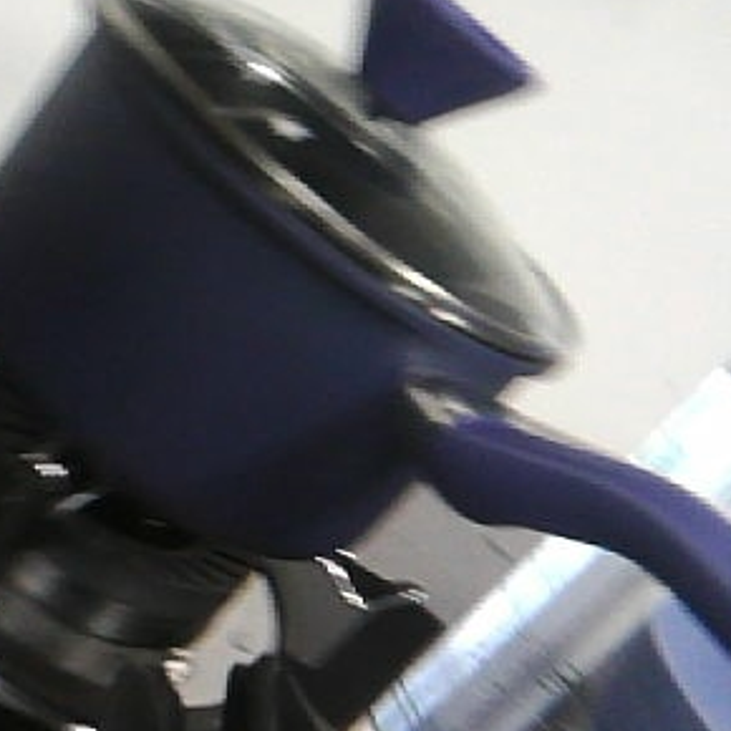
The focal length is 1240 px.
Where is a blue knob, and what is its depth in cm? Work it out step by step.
Location: (432, 49)
Endpoints: (374, 113), (462, 9)
Size in the image = sqrt((462 - 374)**2 + (113 - 9)**2) = 136 px
True size ~ 3.6 cm
Depth = focal length * true size / size in the image = 1240 * 3.6 / 136 = 32.8 cm
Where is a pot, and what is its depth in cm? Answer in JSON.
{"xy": [207, 341], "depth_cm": 28.8}
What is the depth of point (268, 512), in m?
0.309
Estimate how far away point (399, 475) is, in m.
0.314
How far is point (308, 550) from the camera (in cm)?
32.6
